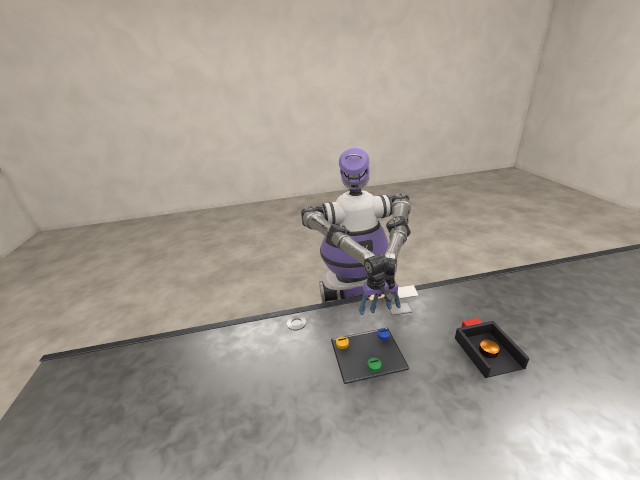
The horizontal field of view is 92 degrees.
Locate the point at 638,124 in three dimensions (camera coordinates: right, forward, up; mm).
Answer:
(3864, 3752, 1401)

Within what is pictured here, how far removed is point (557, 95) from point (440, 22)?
212.3cm

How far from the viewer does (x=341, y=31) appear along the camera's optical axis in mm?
4185

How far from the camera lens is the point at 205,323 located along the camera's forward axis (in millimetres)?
2692

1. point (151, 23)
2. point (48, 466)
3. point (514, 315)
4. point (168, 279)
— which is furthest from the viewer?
point (151, 23)

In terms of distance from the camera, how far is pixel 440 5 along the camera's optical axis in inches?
168.02

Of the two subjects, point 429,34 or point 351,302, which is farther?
point 429,34

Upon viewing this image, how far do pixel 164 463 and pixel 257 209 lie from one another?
405.3 cm

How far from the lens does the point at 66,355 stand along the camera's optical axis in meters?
1.354

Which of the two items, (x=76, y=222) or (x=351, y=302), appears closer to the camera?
(x=351, y=302)

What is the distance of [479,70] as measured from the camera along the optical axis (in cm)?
478.6

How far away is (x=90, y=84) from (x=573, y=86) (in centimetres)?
657.9

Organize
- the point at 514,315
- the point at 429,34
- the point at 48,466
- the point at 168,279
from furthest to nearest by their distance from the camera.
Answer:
the point at 429,34
the point at 168,279
the point at 514,315
the point at 48,466

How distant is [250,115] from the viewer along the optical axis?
4456mm

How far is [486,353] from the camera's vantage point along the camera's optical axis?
46.92 inches

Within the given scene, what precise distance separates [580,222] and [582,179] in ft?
3.965

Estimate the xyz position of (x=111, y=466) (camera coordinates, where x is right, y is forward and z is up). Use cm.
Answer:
(-64.6, 95.9, -70.2)

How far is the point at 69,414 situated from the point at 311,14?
15.336 feet

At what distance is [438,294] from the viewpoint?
154.4cm

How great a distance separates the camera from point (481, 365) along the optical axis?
1137mm

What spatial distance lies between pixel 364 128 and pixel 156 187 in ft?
10.888

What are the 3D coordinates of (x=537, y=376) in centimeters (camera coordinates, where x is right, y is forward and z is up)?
(79.0, 112.3, -49.6)

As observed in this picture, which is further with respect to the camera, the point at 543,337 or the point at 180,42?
the point at 180,42
